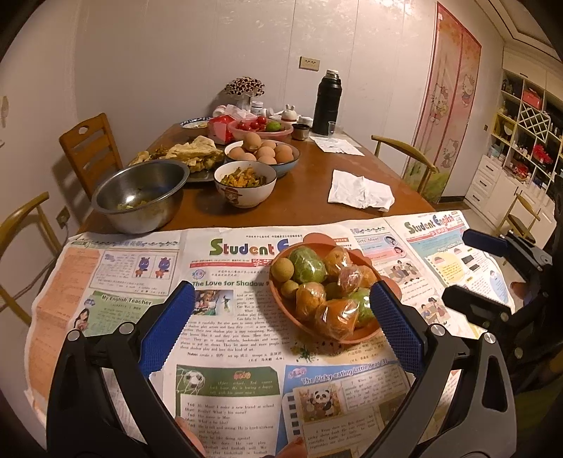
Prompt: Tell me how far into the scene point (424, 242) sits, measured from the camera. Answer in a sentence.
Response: Point (424, 242) lies at roughly 0.361 m from the camera.

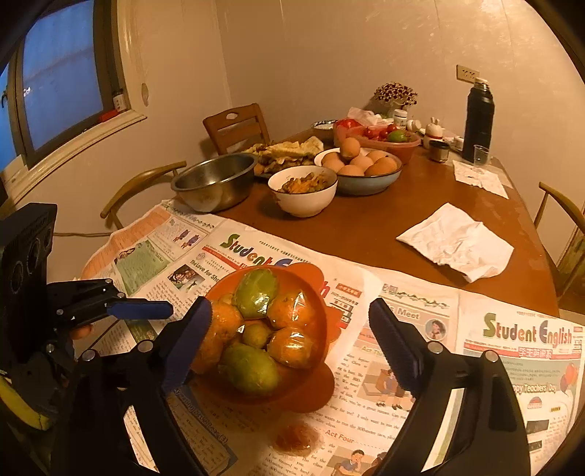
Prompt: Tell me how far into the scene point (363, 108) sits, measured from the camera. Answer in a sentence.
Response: Point (363, 108) lies at roughly 0.921 m from the camera.

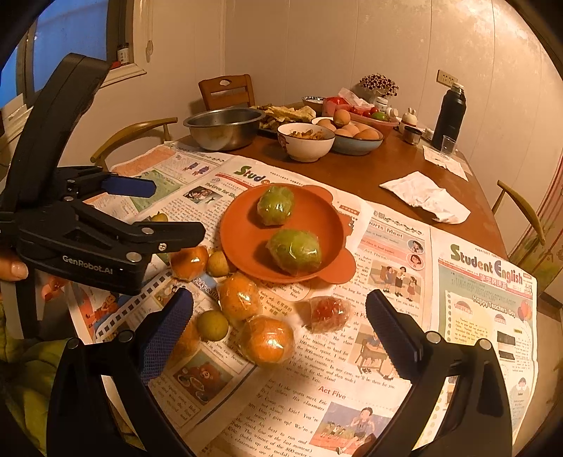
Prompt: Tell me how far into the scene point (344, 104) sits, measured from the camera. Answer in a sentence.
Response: Point (344, 104) lies at roughly 0.610 m from the camera.

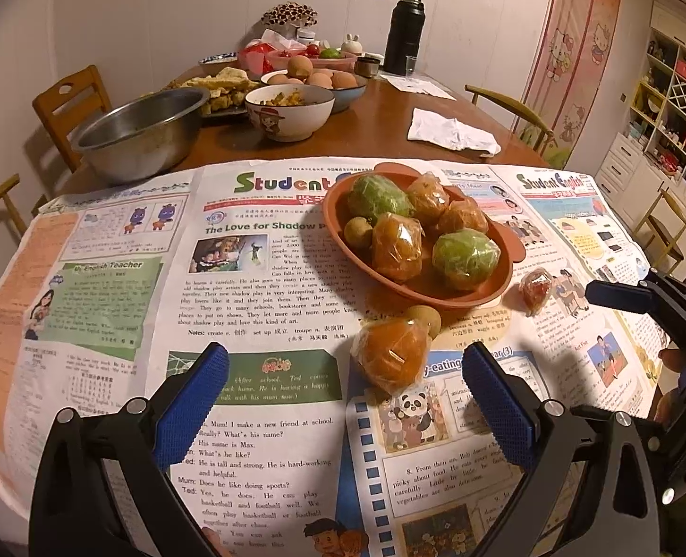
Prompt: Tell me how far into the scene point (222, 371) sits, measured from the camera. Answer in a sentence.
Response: Point (222, 371) lies at roughly 0.105 m from the camera.

